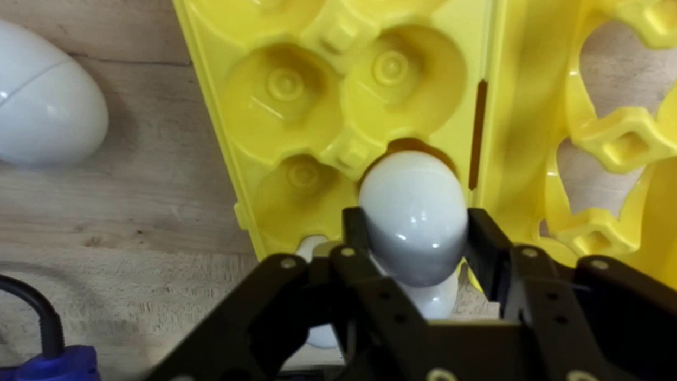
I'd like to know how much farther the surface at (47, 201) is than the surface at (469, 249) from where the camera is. approximately 42 mm
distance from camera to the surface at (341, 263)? approximately 119 mm
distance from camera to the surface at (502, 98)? approximately 172 mm
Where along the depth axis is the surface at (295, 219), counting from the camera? approximately 190 mm
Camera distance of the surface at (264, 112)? approximately 164 mm
